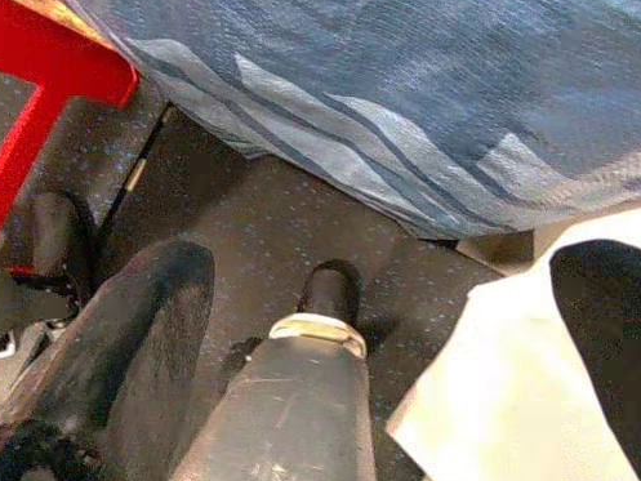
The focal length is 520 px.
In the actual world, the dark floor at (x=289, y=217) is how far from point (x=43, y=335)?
Best guess: 321 mm.
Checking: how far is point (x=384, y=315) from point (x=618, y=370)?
That's roughly 554 mm.
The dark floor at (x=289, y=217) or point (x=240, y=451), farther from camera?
Looks like the dark floor at (x=289, y=217).
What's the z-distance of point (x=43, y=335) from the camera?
Around 614 mm.
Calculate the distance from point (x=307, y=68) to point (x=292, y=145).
I get 120 mm.
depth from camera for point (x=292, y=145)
I'd say 341 mm.
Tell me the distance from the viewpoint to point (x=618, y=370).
Maybe 85 mm.
